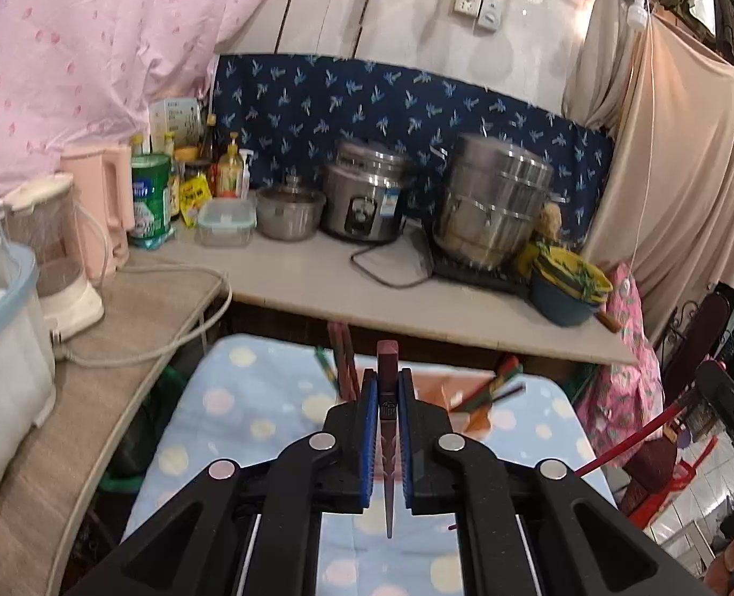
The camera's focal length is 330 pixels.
* **3D distance between the steel steamer pot near (493, 202) and the rice cooker near (365, 197):** 31.6 cm
* **the steel steamer pot near (493, 202) depth value:** 70.0 cm
* **distance the spot at (439, 240) to the spot at (298, 271):** 37.6 cm
* **estimated depth of the spot at (439, 240):** 84.2 cm
* **the rice cooker near (365, 197) camera range:** 80.1 cm
* **straight-line distance the spot at (421, 482) to the spot at (565, 69):** 142.2 cm
